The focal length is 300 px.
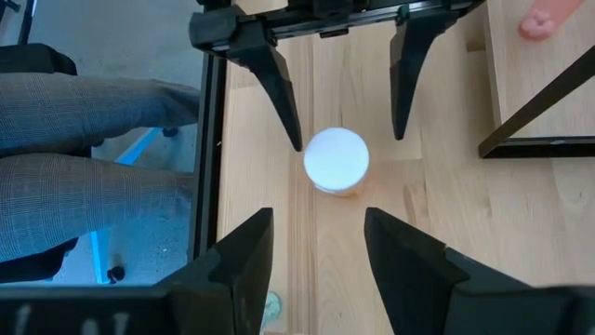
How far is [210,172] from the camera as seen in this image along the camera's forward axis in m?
0.30

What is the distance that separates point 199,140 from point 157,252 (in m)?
1.07

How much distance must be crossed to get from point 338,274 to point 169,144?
1.24m

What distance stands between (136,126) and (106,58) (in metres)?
1.07

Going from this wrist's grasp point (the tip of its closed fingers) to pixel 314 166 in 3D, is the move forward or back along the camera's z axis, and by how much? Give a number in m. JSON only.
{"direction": "forward", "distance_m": 0.105}

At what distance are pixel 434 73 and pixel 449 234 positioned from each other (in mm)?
143

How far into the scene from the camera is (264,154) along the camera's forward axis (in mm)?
297

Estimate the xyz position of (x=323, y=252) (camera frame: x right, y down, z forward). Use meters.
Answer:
(0.025, 0.073, 0.263)

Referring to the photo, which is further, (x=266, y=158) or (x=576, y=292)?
(x=266, y=158)

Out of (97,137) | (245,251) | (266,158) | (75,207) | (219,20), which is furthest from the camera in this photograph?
(97,137)

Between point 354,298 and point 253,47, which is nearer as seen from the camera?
point 253,47

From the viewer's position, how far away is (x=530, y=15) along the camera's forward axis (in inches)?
8.31

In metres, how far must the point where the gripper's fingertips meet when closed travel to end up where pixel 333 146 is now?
0.11

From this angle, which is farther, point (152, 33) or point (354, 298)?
point (152, 33)

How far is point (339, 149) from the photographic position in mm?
212

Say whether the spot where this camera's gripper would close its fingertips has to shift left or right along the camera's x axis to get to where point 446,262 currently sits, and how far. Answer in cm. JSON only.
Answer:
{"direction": "right", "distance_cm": 2.2}

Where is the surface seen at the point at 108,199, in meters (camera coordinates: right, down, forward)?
(-0.392, 0.065, 0.634)

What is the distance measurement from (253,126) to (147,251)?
3.720 ft

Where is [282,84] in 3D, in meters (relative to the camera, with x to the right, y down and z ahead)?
(-0.008, -0.055, 0.198)

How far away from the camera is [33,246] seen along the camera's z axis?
54.1cm

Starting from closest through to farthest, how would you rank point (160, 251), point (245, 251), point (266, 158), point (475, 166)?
point (245, 251) → point (475, 166) → point (266, 158) → point (160, 251)

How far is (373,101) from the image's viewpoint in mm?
281

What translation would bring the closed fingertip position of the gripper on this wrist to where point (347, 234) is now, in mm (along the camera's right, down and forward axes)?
(35, 39, 152)

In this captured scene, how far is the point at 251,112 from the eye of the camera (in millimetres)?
311

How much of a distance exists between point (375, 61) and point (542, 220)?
190mm

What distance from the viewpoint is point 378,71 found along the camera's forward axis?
28.6 cm

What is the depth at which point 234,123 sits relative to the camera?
0.31 meters
